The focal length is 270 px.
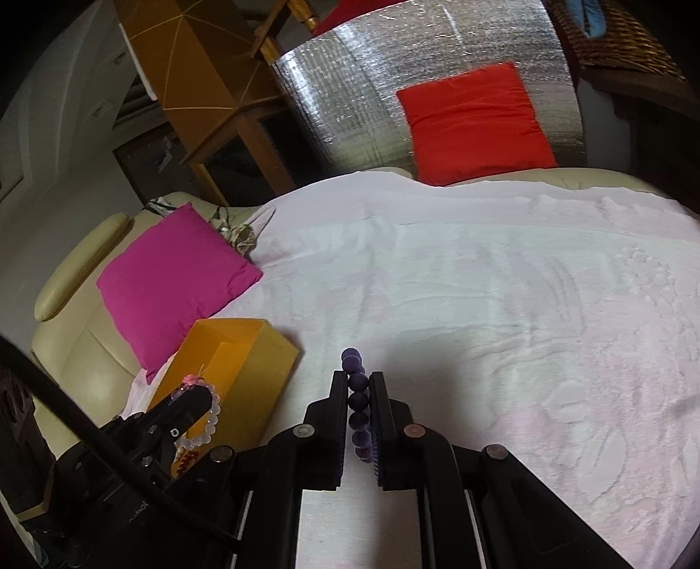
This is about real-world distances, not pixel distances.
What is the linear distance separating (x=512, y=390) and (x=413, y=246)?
0.268 m

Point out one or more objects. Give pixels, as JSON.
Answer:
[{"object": "purple bead bracelet", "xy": [357, 394]}]

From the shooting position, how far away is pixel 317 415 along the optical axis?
90 millimetres

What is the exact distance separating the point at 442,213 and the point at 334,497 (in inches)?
17.28

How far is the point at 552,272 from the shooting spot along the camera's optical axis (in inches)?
9.25

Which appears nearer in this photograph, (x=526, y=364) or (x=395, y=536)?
(x=395, y=536)

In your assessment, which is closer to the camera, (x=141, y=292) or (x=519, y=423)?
(x=519, y=423)

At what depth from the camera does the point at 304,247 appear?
60.3 cm

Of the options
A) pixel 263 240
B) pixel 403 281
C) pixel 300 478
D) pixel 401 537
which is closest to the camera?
pixel 300 478

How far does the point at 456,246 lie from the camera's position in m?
0.345

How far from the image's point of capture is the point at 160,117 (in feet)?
9.513

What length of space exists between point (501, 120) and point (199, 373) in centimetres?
89.8

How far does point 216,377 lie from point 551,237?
509 millimetres

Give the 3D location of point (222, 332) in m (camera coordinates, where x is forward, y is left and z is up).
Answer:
(0.378, 0.202, -0.036)

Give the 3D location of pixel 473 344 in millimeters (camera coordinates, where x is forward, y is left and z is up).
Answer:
(225, -107, -32)

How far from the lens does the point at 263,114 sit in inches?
29.70

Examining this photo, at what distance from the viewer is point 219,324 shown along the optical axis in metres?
0.354

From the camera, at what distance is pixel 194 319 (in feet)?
1.714
